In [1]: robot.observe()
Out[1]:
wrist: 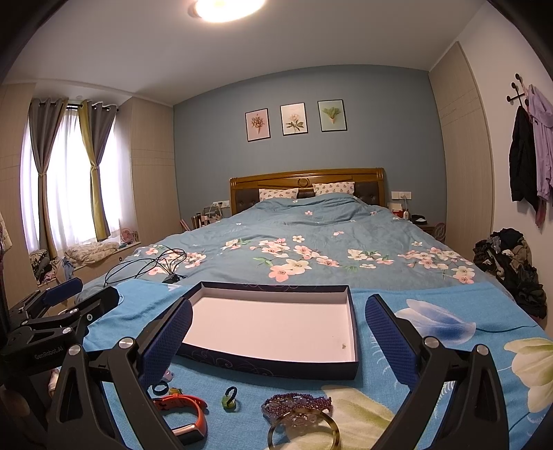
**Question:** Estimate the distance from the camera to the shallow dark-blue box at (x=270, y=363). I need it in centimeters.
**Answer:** around 20.6 cm

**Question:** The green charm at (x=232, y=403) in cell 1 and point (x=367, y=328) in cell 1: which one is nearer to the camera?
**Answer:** the green charm at (x=232, y=403) in cell 1

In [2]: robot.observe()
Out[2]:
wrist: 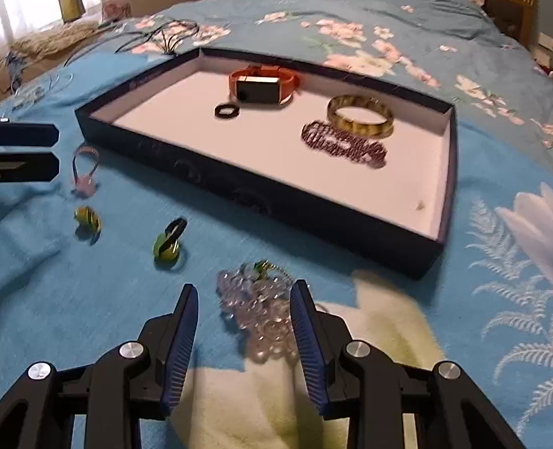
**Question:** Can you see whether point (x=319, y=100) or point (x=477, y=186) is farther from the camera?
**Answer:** point (x=319, y=100)

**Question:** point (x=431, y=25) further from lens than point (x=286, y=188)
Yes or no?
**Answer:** yes

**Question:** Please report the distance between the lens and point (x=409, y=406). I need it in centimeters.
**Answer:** around 6.9 cm

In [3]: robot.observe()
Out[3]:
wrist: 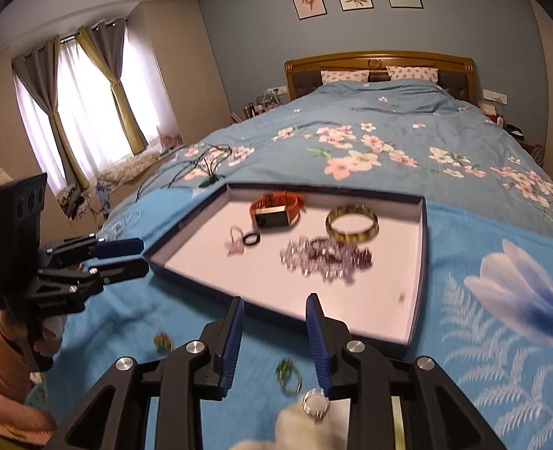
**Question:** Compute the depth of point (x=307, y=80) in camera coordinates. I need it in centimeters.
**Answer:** around 199.0 cm

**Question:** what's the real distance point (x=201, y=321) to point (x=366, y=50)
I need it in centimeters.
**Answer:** around 235.2 cm

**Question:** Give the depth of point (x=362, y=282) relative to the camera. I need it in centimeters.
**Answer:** around 20.2 cm

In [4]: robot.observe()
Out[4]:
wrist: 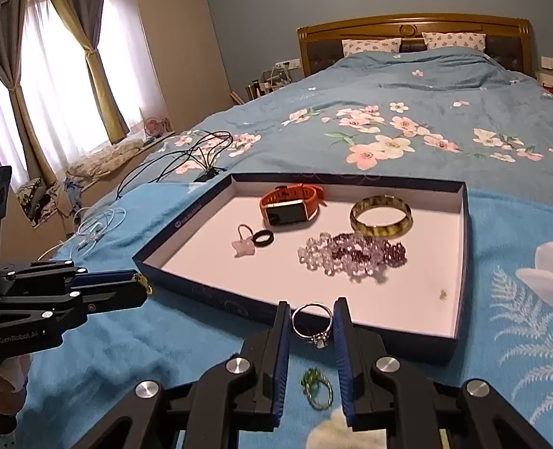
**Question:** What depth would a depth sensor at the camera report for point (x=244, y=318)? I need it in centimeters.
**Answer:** around 22.5 cm

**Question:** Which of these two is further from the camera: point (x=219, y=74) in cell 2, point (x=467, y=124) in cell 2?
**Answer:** point (x=219, y=74) in cell 2

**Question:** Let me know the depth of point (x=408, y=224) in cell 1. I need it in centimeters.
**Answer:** around 119.1 cm

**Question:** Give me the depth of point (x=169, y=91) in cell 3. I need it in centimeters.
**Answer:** around 203.7 cm

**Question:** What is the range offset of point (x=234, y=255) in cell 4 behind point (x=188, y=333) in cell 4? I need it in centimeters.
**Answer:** around 7.1 cm

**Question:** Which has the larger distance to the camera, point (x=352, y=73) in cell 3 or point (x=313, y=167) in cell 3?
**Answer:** point (x=352, y=73) in cell 3

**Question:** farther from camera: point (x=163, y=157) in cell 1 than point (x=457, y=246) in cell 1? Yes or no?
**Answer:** yes

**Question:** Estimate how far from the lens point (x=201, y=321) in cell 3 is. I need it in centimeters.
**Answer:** around 20.5 cm

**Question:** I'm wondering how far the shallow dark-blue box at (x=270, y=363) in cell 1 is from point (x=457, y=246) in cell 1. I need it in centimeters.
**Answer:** around 248.7 cm

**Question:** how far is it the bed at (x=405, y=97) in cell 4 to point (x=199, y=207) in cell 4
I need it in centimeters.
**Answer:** around 89.6 cm

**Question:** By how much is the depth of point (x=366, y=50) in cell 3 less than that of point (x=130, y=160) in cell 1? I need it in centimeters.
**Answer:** 35.5 cm

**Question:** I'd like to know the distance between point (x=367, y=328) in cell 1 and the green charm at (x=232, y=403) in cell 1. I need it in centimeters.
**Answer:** around 21.4 cm

